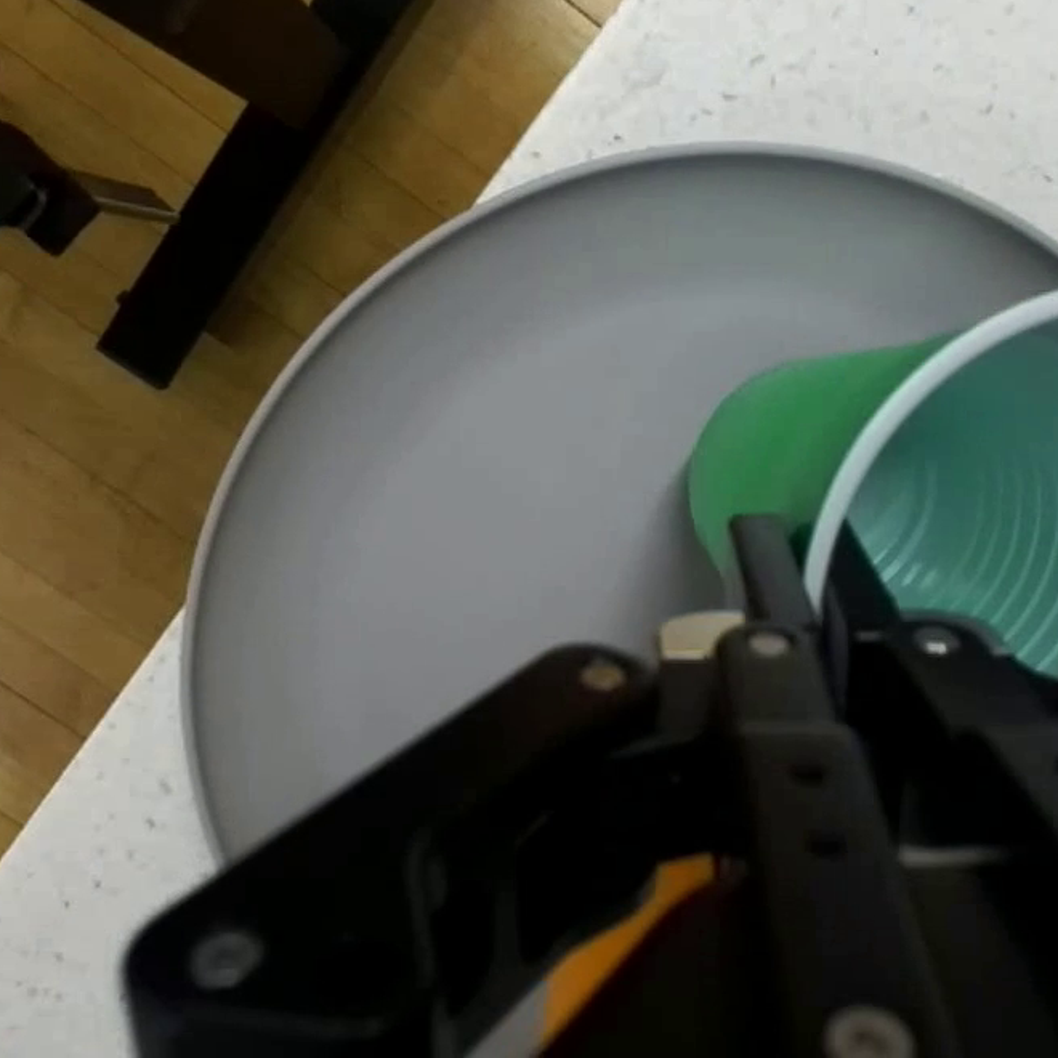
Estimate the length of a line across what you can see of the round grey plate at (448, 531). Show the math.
Actual size ≈ 21.1 cm
Edge pixels: (185, 674), (938, 183)
Size in the image = √((938 − 185)² + (674 − 183)²) = 899 px
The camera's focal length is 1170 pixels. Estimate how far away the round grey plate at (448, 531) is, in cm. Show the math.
Distance = focal length × actual size / size in the image = 1170 × 21.1 / 899 = 27.5 cm
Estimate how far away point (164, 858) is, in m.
0.306
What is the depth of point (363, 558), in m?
0.292
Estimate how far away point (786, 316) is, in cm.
28.5
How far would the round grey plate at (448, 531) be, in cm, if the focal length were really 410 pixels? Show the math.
Distance = focal length × actual size / size in the image = 410 × 21.1 / 899 = 9.6 cm
